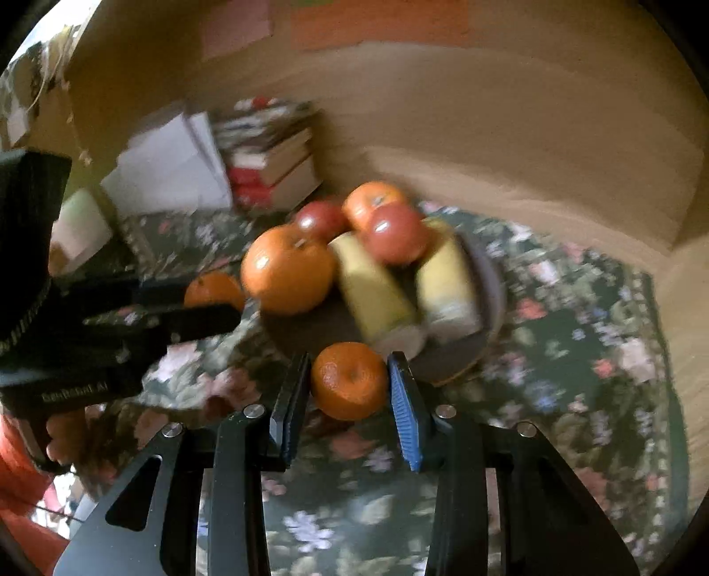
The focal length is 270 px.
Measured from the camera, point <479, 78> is 18 centimetres away.
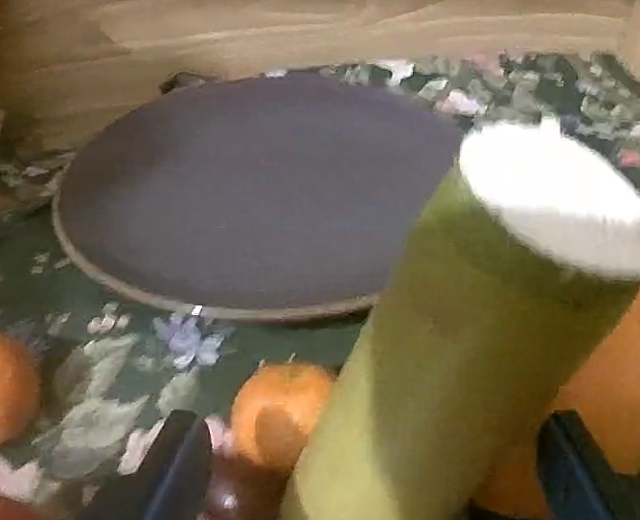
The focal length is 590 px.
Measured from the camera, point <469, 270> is 8 centimetres away.
